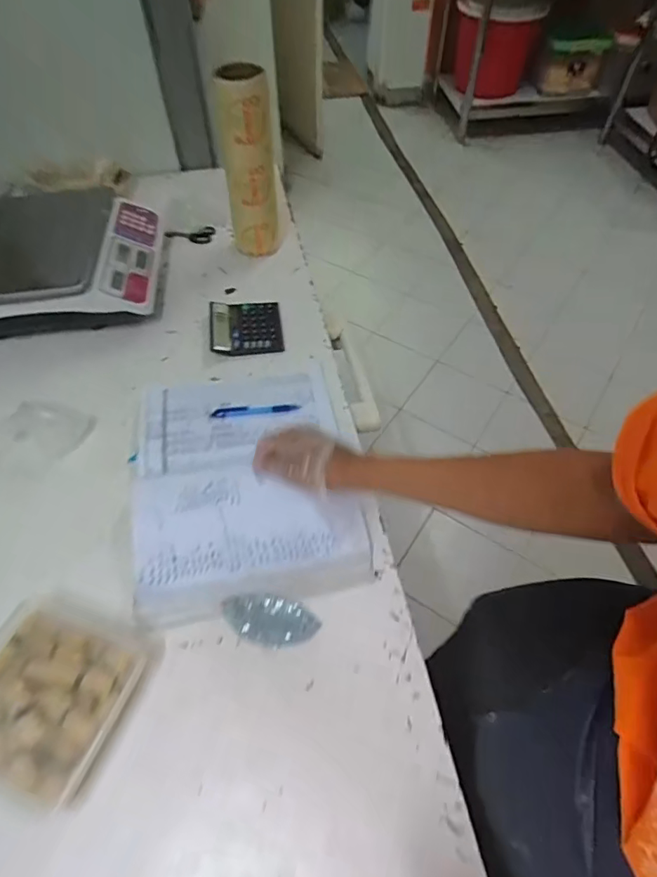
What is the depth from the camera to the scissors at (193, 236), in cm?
106.2
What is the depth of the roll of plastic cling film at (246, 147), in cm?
89.8
